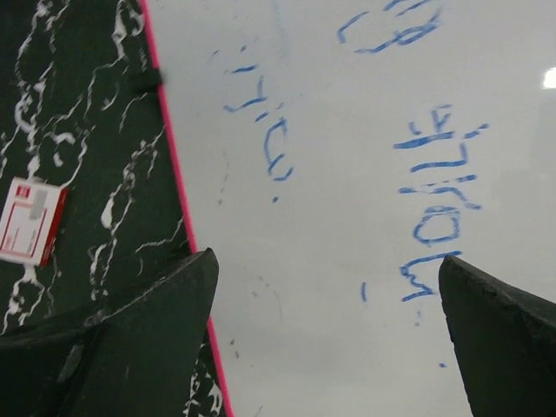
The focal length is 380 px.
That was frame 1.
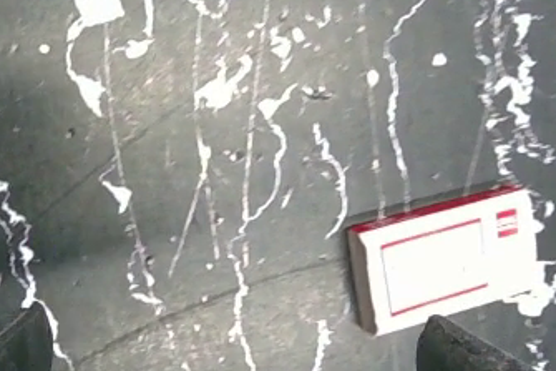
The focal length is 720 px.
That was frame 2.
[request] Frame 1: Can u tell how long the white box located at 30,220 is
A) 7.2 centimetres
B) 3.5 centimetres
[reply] A) 7.2 centimetres
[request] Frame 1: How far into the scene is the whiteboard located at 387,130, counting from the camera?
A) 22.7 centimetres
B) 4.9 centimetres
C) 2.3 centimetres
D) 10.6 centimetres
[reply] A) 22.7 centimetres
